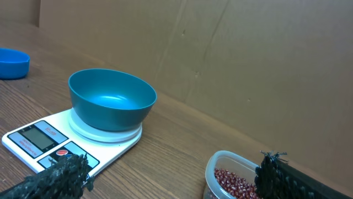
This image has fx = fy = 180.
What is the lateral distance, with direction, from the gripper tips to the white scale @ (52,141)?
0.201 m left
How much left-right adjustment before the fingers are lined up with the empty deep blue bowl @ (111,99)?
0.148 m left
